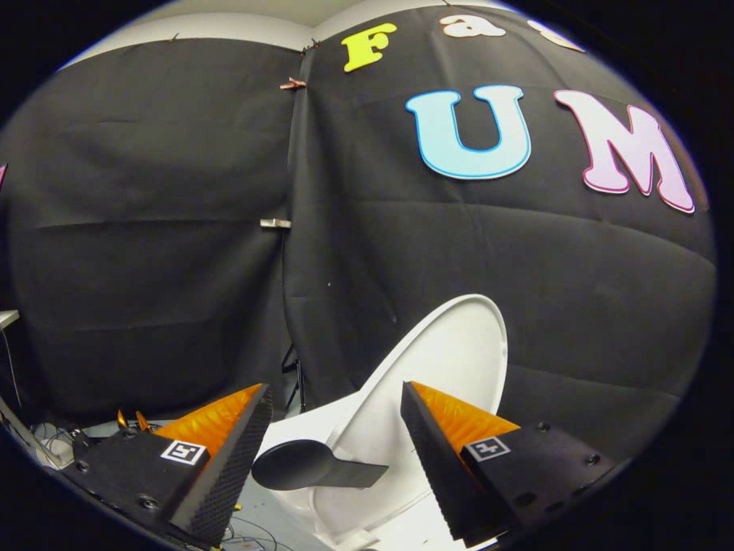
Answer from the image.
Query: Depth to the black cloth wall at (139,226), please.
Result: ~19.8 inches
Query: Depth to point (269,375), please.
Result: ~37.3 inches
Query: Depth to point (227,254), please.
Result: ~29.0 inches
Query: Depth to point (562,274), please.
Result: ~16.3 inches
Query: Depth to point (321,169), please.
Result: ~32.9 inches
